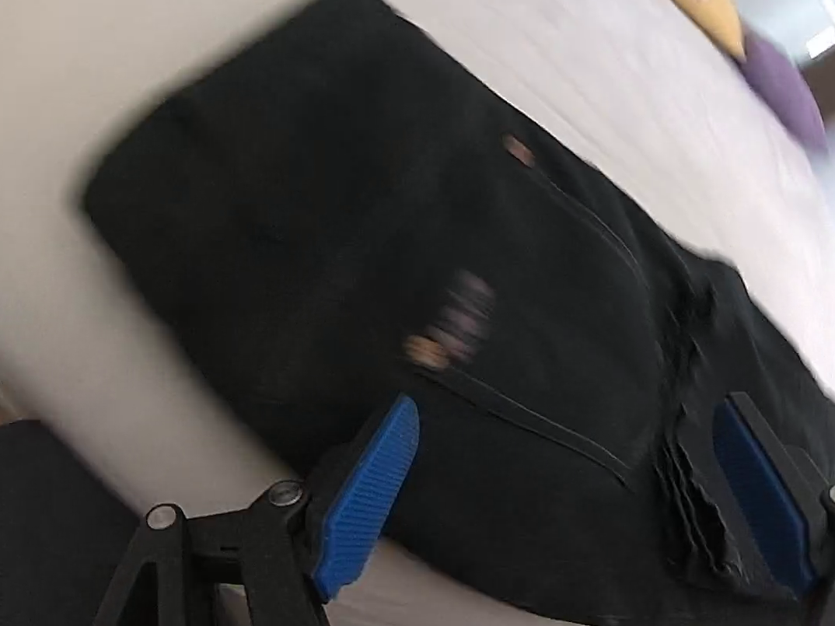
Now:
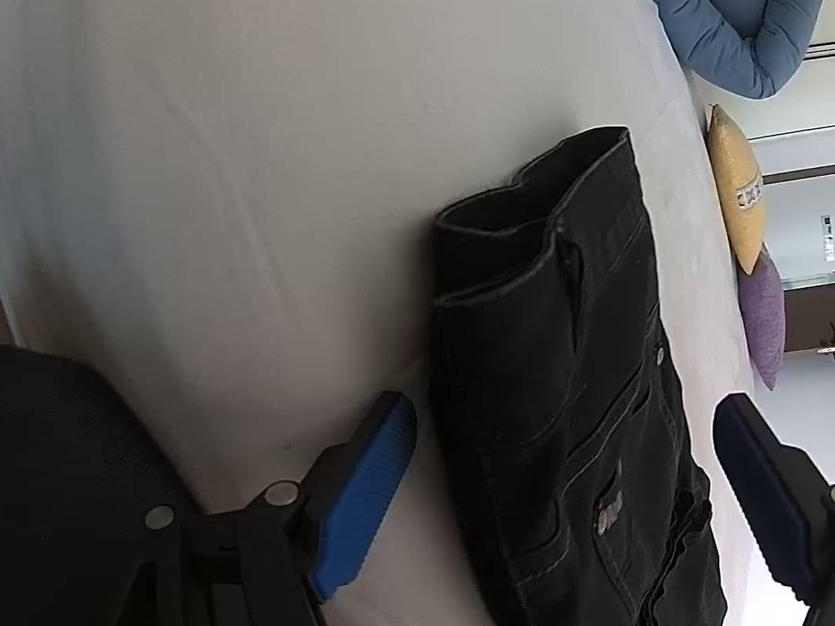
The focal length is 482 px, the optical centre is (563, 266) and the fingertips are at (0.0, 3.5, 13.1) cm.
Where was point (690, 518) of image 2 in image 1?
[694, 312]
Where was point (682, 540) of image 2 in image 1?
[692, 340]
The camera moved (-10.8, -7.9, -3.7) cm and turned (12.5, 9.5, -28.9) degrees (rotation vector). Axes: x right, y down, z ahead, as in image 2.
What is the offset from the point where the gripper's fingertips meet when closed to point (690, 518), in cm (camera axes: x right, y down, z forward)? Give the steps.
In image 1: (694, 312)
Lens distortion: too large to triangulate
Depth ≈ 32.4 cm
Right of the camera ≈ 9.7 cm
Down from the camera ≈ 19.2 cm
From the fingertips = (right, down, depth) - fingertips = (9.7, 19.2, 32.4) - (0.0, 3.5, 13.1) = (9.7, 15.7, 19.3) cm
Would the fingertips close on that exact spot? no
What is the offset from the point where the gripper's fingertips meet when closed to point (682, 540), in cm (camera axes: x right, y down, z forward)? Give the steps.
In image 1: (692, 340)
Lens distortion: too large to triangulate
Depth ≈ 30.5 cm
Right of the camera ≈ 8.7 cm
Down from the camera ≈ 20.0 cm
From the fingertips = (right, down, depth) - fingertips = (8.7, 20.0, 30.5) - (0.0, 3.5, 13.1) = (8.7, 16.5, 17.4) cm
Would the fingertips close on that exact spot? no
